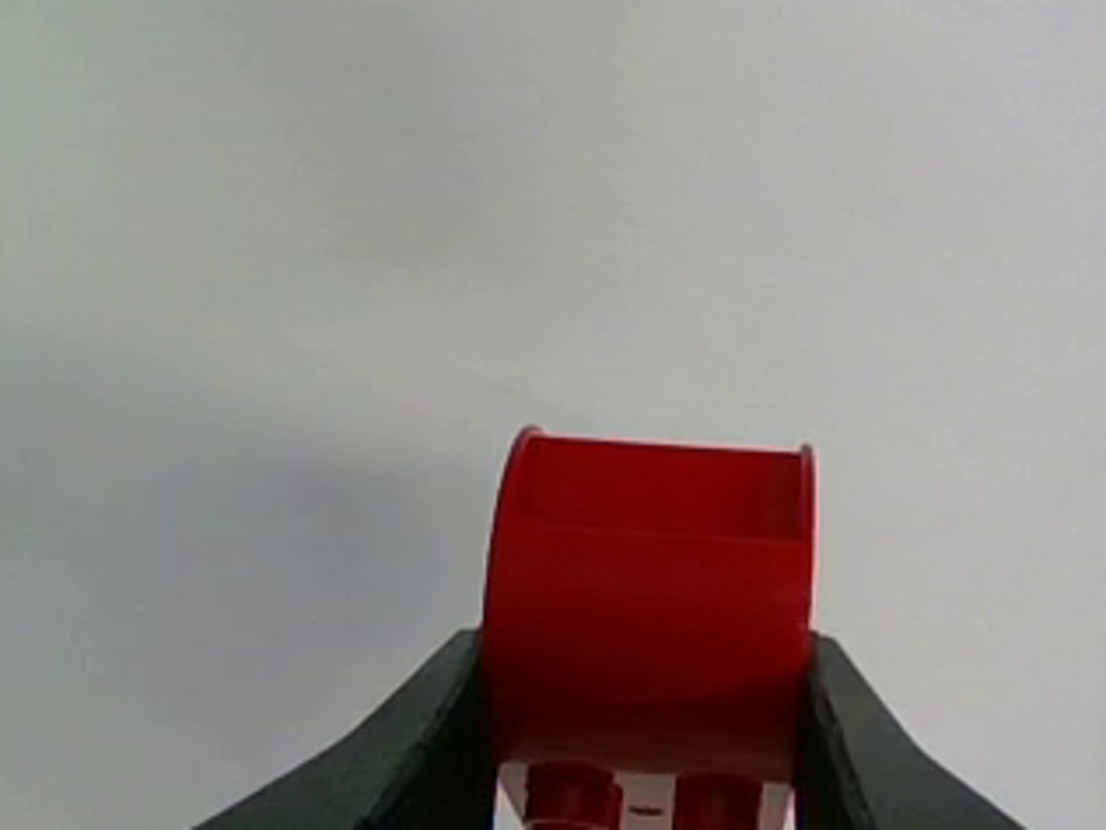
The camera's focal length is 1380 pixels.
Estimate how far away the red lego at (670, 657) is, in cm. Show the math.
True span ≈ 3.1 cm
Opposite edges: (483, 645), (808, 667)
Span in pixels = √((808 - 483)² + (667 - 645)²) = 326 px
Distance = focal length × true span / span in pixels = 1380 × 3.1 / 326 = 13.1 cm
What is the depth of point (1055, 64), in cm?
45.1
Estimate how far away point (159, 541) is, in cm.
32.7
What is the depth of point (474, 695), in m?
0.126
